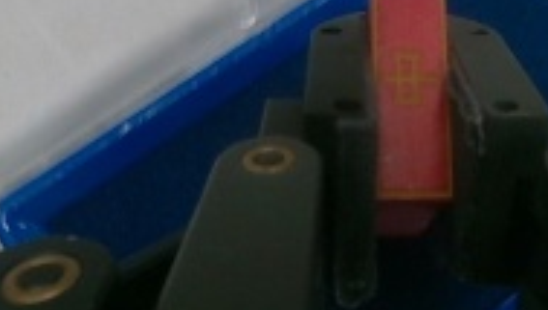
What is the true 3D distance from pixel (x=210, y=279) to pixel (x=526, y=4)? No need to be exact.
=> 10 cm
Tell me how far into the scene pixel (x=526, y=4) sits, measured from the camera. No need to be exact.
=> 13 cm
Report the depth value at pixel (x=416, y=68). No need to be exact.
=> 10 cm
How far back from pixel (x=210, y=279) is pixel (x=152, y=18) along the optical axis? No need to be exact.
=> 9 cm
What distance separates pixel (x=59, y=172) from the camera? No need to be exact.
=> 13 cm
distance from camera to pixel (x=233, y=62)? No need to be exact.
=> 13 cm
